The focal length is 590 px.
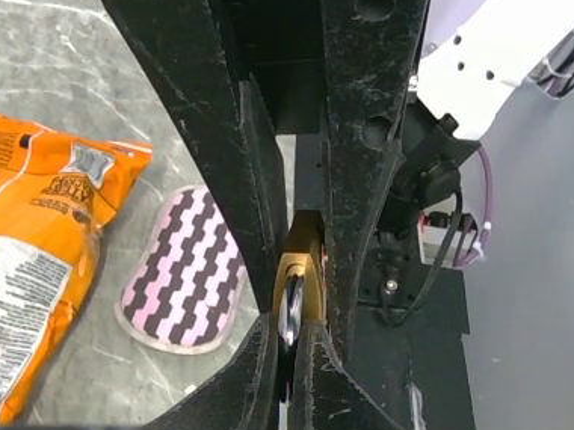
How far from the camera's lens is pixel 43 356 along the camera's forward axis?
396 mm

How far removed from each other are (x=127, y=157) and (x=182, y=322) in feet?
0.450

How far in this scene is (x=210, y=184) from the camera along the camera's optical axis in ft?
0.498

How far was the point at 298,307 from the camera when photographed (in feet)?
0.449

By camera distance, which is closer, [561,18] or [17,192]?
[561,18]

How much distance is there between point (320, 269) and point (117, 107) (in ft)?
1.515

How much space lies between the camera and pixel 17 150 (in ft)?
1.599

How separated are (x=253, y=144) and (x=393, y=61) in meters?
0.039

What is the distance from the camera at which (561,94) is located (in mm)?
750

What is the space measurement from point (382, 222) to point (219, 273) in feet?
0.515

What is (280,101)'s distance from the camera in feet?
0.592

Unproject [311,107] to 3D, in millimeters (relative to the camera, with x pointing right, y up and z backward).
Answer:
(8, 33, -186)

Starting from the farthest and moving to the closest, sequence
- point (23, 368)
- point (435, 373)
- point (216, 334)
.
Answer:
point (435, 373)
point (216, 334)
point (23, 368)

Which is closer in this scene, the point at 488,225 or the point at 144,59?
the point at 144,59

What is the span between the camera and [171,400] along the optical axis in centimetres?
42.5

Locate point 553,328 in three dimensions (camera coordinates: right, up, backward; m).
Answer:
(0.250, -0.106, -0.534)

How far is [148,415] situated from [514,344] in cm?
32.0

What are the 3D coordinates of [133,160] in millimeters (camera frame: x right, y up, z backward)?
(-119, 42, -474)

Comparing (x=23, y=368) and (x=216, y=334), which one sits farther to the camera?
(x=216, y=334)

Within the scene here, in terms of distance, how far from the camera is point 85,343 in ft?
1.431

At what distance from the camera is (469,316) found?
1.709ft

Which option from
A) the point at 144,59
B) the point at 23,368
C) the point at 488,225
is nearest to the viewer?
the point at 144,59

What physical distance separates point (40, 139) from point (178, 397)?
0.234m
